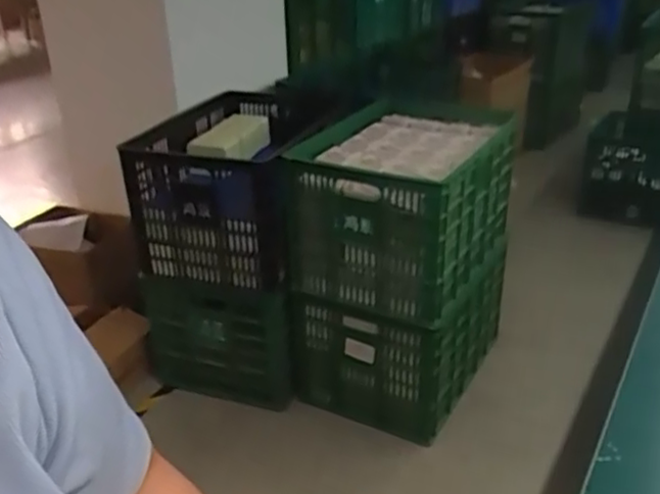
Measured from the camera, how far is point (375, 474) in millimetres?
1855

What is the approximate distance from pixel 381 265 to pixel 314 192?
253mm

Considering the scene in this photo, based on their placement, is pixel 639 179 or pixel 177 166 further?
pixel 639 179

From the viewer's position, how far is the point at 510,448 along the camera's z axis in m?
1.792

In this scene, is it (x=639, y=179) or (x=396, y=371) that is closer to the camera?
(x=396, y=371)

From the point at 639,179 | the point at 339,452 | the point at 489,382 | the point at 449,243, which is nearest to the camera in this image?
the point at 449,243

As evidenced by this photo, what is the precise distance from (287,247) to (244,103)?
2.060 feet

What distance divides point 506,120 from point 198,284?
94.9 centimetres

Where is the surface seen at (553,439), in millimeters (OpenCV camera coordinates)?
(569, 490, 1749)

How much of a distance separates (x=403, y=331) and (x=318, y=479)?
1.529 ft

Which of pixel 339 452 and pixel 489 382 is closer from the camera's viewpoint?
pixel 339 452

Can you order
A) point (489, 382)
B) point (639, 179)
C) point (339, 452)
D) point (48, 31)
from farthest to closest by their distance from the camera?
point (639, 179) > point (48, 31) > point (489, 382) > point (339, 452)

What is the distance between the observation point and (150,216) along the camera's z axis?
6.202 ft

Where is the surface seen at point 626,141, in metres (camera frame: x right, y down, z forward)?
(1.171, -0.417, 2.710)

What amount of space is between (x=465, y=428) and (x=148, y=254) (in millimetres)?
1019

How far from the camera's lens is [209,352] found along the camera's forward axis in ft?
6.563

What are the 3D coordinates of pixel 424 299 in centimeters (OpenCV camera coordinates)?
(23.7, 13.2, 171.9)

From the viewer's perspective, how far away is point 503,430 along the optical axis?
1.847 m

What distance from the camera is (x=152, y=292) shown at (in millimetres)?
1977

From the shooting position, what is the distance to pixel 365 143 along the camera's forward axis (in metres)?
1.855

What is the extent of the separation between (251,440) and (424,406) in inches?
18.90

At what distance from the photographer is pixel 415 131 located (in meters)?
1.928

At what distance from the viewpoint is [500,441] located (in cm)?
182.4
